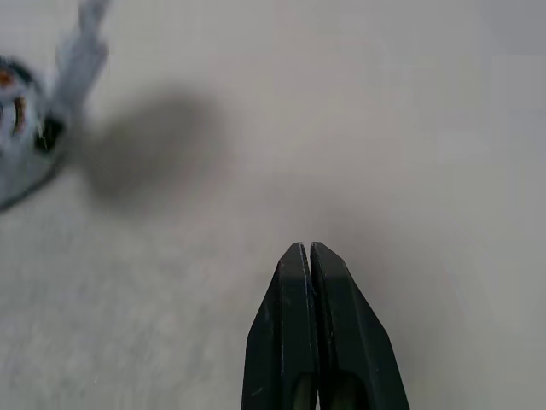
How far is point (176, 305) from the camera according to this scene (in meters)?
0.146

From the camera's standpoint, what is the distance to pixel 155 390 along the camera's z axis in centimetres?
13.1

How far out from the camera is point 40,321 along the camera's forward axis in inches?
5.51

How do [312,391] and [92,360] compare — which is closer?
[312,391]

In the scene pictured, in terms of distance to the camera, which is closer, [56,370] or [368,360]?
[368,360]

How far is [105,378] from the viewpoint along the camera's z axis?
133 mm

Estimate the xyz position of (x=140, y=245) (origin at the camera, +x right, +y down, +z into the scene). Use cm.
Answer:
(-6.1, 1.9, 15.9)

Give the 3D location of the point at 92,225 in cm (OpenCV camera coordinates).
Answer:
(-8.6, 1.0, 16.3)

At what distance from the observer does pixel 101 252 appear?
15.7cm

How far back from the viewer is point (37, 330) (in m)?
0.138

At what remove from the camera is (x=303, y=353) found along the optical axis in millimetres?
63

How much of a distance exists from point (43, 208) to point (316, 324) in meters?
0.153

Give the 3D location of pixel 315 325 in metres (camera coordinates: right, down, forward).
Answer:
(0.010, 0.025, 0.070)

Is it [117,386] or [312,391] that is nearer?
[312,391]

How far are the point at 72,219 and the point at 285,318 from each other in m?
0.137

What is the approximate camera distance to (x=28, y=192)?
0.165 metres

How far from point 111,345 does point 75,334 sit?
0.053 ft

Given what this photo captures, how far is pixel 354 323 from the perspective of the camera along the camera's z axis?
0.221 ft

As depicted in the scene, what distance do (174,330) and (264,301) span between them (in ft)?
0.266

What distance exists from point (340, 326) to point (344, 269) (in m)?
0.017
